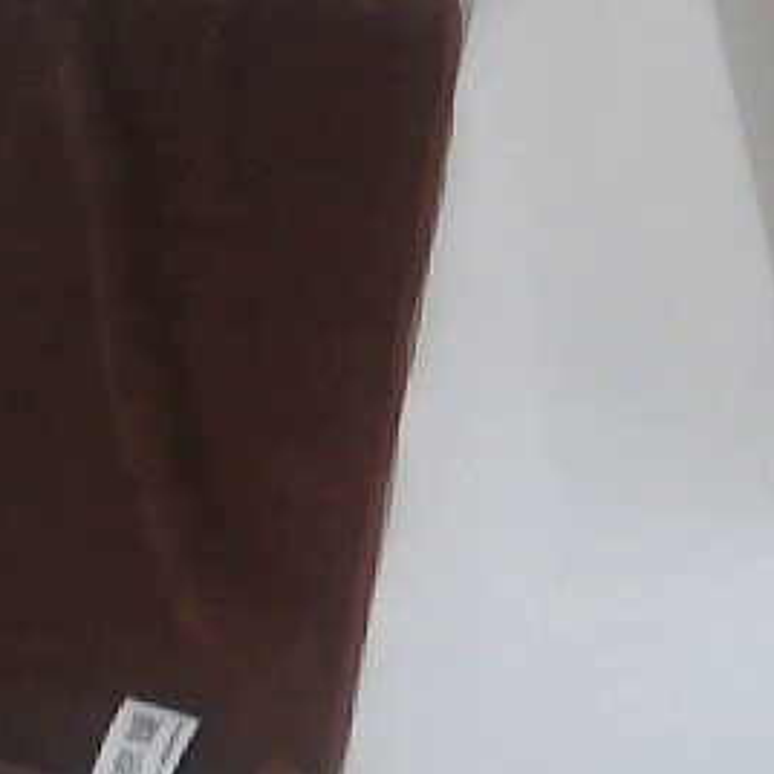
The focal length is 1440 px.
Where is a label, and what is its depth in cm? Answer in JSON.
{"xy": [148, 740], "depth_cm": 46.4}
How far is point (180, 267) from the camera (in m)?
0.504
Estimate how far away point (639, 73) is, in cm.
52.0
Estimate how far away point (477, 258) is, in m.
0.504
